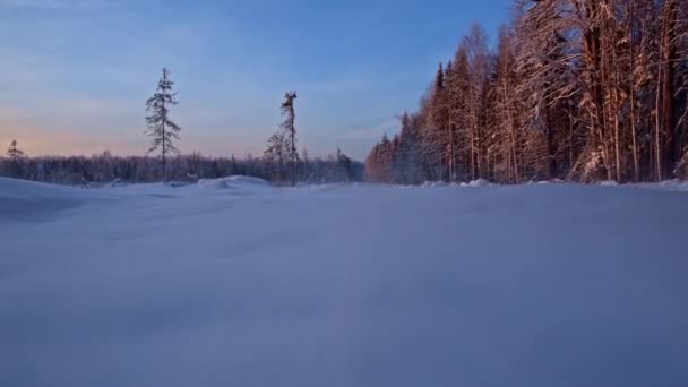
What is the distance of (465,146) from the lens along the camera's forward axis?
2477 centimetres

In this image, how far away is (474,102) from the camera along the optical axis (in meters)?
20.8

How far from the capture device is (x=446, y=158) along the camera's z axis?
30.0m

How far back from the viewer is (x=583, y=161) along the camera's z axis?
1119 cm

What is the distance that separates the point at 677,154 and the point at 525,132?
6.36 metres

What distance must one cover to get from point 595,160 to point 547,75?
2.68 meters

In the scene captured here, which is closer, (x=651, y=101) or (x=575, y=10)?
(x=575, y=10)

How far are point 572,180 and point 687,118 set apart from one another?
126 inches

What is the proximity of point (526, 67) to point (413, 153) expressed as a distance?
25.6 meters

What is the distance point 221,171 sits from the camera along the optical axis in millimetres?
78250

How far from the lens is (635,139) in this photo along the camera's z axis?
8.90 m

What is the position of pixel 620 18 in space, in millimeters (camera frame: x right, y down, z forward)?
(6613, -4179, 8906)

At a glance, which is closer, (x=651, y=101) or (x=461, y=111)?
(x=651, y=101)

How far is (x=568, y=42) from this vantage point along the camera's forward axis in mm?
9500

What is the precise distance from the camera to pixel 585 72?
9375 millimetres

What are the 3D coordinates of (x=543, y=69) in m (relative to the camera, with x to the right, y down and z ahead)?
(5.02, -3.11, 9.37)

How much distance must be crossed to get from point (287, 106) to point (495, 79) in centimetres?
1407

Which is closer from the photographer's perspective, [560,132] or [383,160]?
[560,132]

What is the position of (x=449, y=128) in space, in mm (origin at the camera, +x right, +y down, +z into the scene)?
(7010, -4311, 24688)

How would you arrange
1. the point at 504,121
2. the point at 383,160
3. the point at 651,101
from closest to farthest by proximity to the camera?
the point at 651,101, the point at 504,121, the point at 383,160

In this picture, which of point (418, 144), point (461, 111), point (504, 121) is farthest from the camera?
point (418, 144)

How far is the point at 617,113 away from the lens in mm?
9047

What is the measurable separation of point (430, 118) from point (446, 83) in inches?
153
